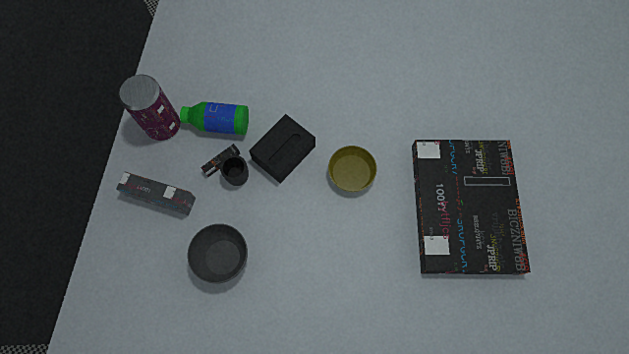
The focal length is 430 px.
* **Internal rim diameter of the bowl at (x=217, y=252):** 9.0 centimeters
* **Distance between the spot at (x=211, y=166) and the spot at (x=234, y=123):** 8.5 centimeters
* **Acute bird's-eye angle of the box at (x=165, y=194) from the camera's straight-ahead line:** 72°
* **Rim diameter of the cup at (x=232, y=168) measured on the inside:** 3.7 centimeters
